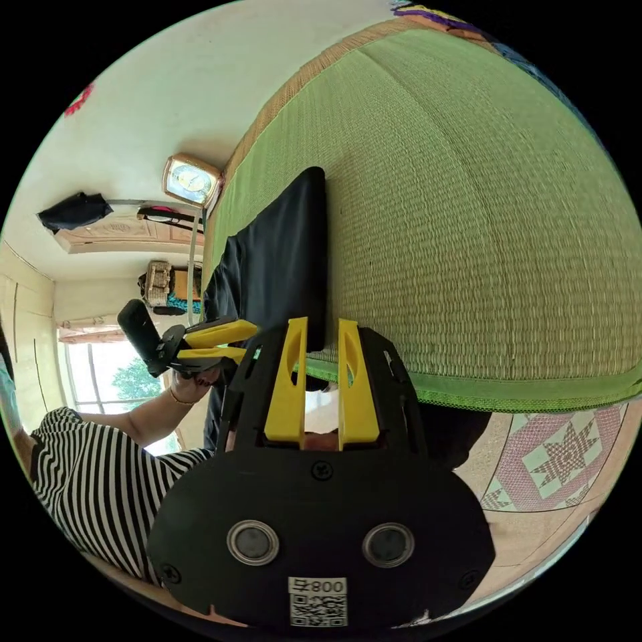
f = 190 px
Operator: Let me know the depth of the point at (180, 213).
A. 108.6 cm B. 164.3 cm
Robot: A
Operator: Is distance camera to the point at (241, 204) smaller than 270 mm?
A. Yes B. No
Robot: B
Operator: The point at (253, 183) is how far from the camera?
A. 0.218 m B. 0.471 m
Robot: B
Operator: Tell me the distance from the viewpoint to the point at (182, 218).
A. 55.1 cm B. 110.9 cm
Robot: B
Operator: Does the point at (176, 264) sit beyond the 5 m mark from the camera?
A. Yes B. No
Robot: B
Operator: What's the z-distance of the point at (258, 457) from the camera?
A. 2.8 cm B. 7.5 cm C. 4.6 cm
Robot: C
